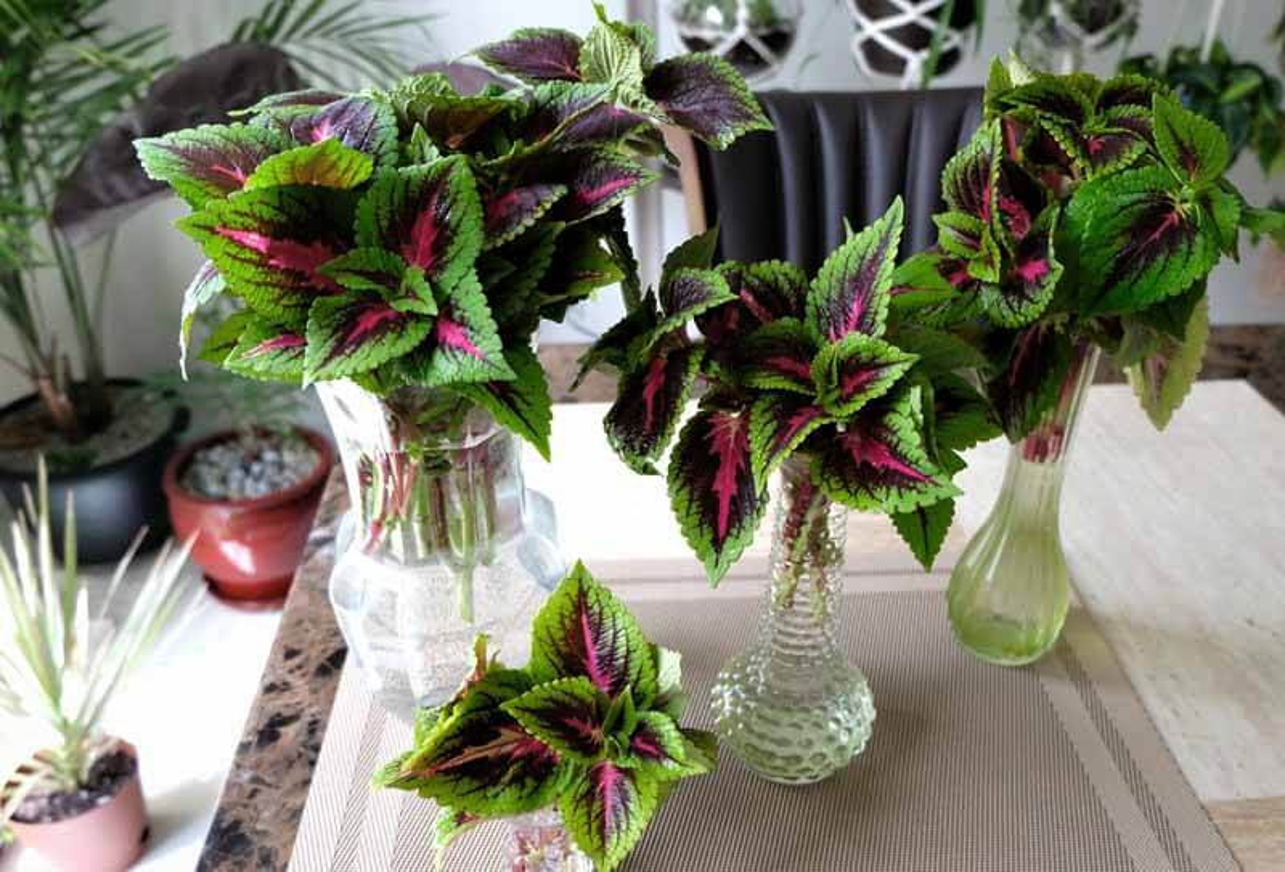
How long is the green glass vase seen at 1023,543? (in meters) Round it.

A ruler laid along the green glass vase seen at 1023,543 would read about 0.2 meters.

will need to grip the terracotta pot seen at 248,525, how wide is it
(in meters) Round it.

The physical width of the terracotta pot seen at 248,525 comes out to 0.2 meters.

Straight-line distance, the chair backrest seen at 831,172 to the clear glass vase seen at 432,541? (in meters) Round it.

The clear glass vase seen at 432,541 lies at a distance from the chair backrest seen at 831,172 of about 0.8 meters.

